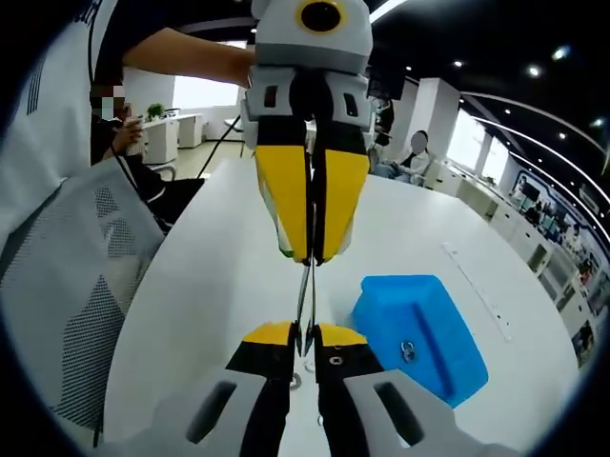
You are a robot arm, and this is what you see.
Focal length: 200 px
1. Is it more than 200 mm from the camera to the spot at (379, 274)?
yes
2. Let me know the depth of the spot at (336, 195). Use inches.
3.5
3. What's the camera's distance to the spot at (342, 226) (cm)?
8.7
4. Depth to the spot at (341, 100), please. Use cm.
9.9
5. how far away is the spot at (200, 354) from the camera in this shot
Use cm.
15.2
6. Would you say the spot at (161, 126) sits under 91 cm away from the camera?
no
